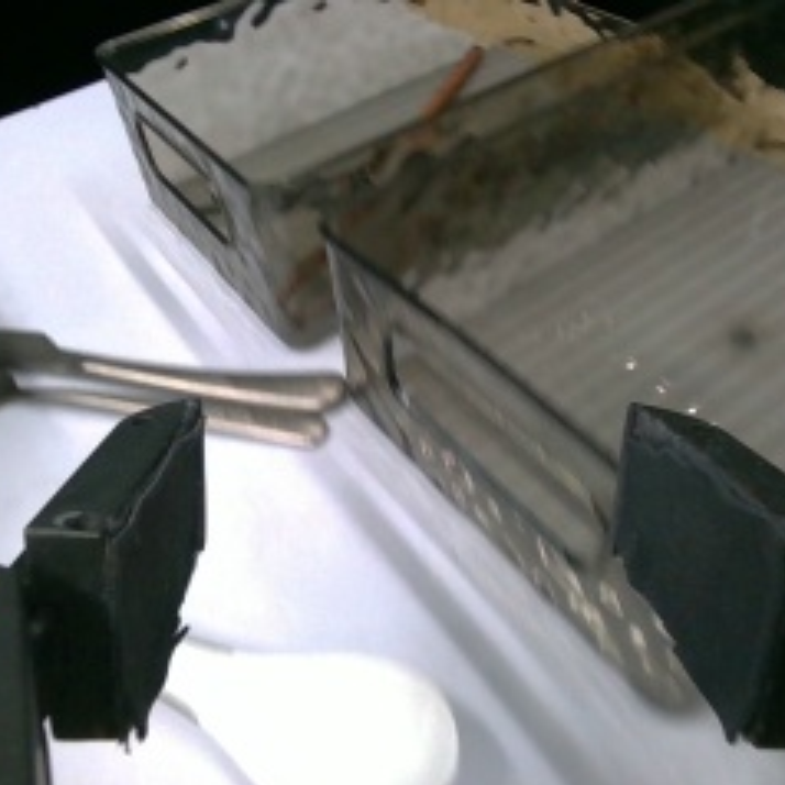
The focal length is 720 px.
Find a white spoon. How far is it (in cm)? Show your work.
Pixel: (328, 720)
Edges: (185, 712), (458, 734)
Span in pixels = sqrt((458 - 185)**2 + (734 - 712)**2) = 274 px
True span ~ 7.1 cm
Distance = focal length * true span / span in pixels = 720 * 7.1 / 274 = 18.7 cm
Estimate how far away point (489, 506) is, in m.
0.208
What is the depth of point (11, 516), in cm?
25.2
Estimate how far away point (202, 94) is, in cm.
35.9
